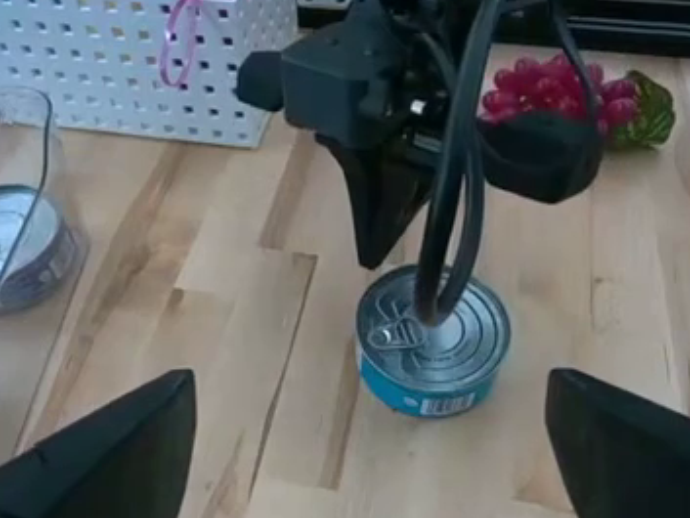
required lateral move for the round metal can at (427, 364) - Right
the round metal can at (427, 364) forward distance from tips along the tool axis - 8 in
